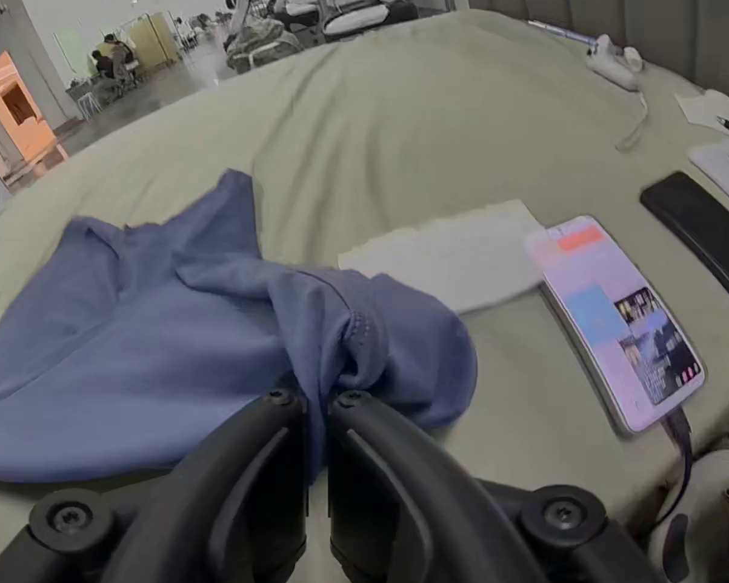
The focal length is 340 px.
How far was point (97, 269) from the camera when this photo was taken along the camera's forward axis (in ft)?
1.02

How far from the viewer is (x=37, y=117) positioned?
13.827 feet

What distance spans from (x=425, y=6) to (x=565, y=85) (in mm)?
3747

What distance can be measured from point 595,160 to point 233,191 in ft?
1.22

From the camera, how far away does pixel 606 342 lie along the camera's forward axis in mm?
171

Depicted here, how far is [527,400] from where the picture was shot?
0.17 meters

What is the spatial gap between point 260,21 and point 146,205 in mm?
1361

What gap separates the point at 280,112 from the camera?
0.51m

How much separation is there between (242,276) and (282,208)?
13.7cm

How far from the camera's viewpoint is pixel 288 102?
20.93 inches

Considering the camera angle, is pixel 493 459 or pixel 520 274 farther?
pixel 520 274

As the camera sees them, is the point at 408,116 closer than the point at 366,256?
No

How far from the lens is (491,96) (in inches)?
15.25

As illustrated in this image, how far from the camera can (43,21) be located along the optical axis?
302.4cm

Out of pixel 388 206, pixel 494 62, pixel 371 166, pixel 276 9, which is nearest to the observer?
pixel 388 206

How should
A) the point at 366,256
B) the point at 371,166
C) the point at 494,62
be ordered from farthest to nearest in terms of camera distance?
the point at 494,62, the point at 371,166, the point at 366,256

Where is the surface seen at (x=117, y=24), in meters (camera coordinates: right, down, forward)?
(-5.143, -5.510, 4.389)

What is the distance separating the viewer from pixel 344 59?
26.02 inches

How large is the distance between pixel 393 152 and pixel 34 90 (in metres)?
8.15

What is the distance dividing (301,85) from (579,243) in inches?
23.21

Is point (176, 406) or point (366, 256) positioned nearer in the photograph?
point (176, 406)

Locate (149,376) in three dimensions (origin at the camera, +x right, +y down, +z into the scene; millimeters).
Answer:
(-117, 52, 166)

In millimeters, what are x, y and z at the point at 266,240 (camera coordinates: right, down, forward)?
(-88, -45, 298)
